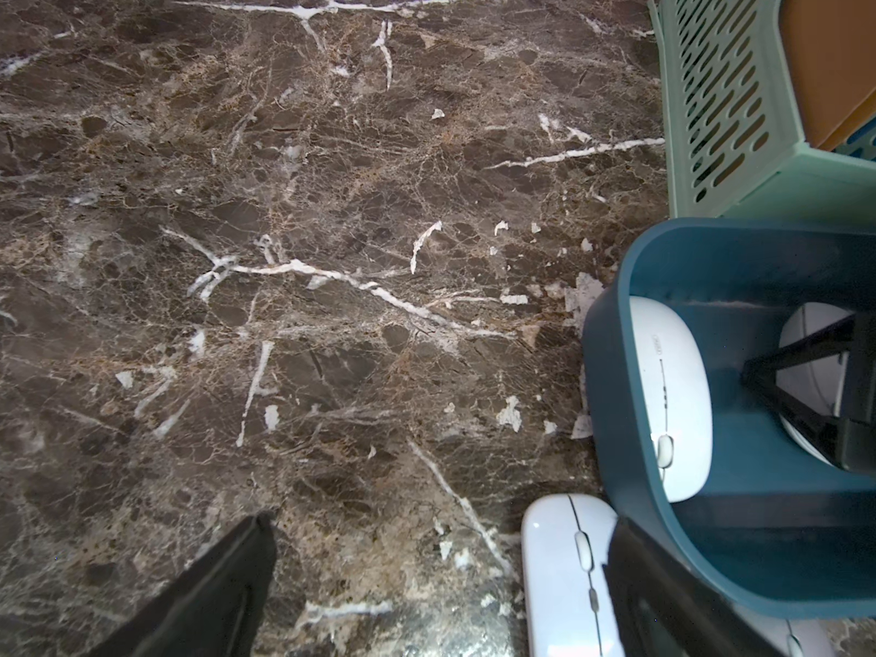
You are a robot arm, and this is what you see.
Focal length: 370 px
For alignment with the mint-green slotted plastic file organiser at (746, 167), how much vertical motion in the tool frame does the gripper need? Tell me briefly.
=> 2.7 inches up in the tool frame.
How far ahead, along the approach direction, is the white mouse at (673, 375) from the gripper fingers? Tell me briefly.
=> It's 4.0 inches.
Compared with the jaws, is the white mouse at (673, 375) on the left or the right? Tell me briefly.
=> For the white mouse at (673, 375), it's right.
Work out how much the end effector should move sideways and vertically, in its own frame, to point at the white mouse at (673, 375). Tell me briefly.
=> Shift 4.9 inches right and 0.8 inches down.
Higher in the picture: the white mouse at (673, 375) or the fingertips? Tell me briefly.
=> The white mouse at (673, 375) is higher in the picture.
